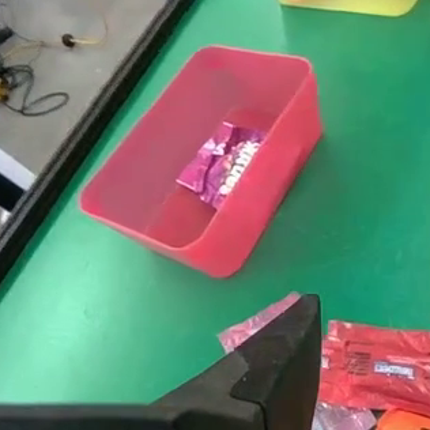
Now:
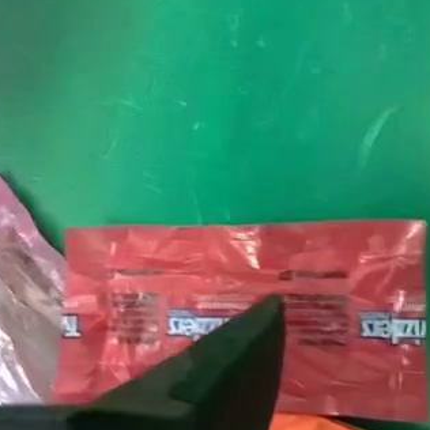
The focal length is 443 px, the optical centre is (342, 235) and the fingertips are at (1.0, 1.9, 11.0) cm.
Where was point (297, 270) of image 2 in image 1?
out of view
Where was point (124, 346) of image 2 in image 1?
[350, 375]
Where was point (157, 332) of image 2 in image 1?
[368, 371]
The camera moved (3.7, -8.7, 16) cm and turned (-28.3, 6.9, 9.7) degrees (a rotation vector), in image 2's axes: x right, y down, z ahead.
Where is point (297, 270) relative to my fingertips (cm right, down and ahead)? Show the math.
Same point in image 1: out of view, so can't triangulate
Depth by eye: about 12.7 cm
Right of the camera = (x - centre x) * depth / focal length = (297 - 342) * 12.7 / 443 = -1.3 cm
Down from the camera = (y - centre y) * depth / focal length = (270 - 235) * 12.7 / 443 = 1.0 cm
Offset = (right, down, depth) - fingertips = (-1.3, 1.0, 12.7) - (1.0, 1.9, 11.0) = (-2.3, -0.9, 1.7) cm
Between the fingers? no
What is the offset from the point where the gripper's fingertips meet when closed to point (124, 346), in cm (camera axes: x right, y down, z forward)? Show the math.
Same point in image 1: (350, 375)
Lens distortion: small
Without the rotation = (350, 375) rotated by (28.3, -6.9, -9.7) degrees = (301, 153)
Disparity in y = 153 - 346 = -193 px
Pixels from centre = 153 - 235 = -82 px
Depth = (focal length * move down - pixels from centre * move ahead) / disparity = (443 * (-8.7) - (-82) * 16) / (-193) = (-3854.1 - (-1312)) / (-193) = -2542.1 / (-193) = 13.2 cm
Right of the camera = (x - centre x) * depth / focal length = (124 - 342) * 13.2 / 443 = -6.5 cm
Down from the camera = (y - centre y) * depth / focal length = (346 - 235) * 13.2 / 443 = 3.3 cm
Offset = (right, down, depth) - fingertips = (-6.5, 3.3, 13.2) - (1.0, 1.9, 11.0) = (-7.5, 1.4, 2.2) cm
Between the fingers? no
